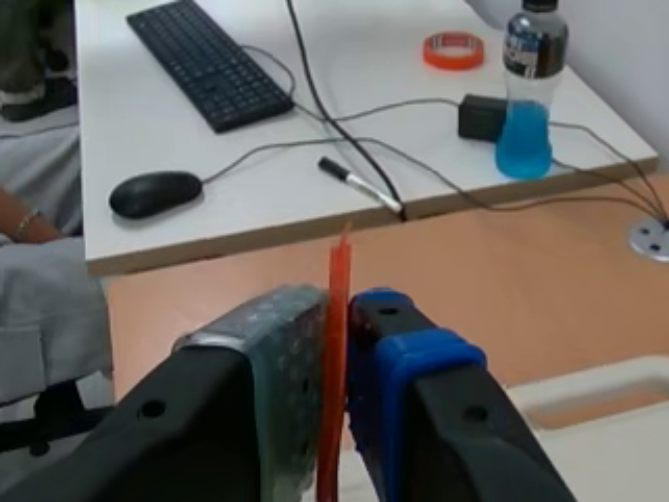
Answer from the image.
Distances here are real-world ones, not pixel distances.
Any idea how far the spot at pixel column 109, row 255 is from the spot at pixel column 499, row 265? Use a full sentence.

The spot at pixel column 109, row 255 and the spot at pixel column 499, row 265 are 410 mm apart.

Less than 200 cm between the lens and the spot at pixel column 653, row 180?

yes

